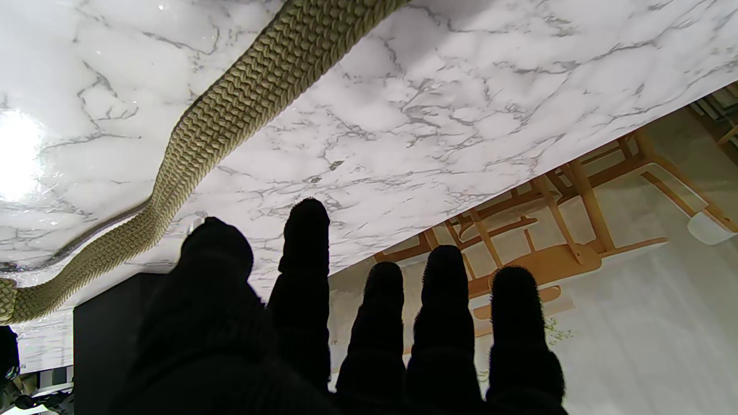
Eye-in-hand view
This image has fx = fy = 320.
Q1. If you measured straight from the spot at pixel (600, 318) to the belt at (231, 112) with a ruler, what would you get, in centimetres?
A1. Estimated: 58.6cm.

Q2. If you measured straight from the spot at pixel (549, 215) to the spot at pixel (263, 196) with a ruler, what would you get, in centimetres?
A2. Estimated: 51.0cm.

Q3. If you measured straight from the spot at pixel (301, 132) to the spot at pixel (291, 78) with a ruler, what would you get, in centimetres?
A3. Estimated: 6.6cm.

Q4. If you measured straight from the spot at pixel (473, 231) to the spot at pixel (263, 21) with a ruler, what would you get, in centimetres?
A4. Estimated: 56.1cm.

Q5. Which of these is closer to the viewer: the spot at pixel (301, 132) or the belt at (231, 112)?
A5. The belt at (231, 112).

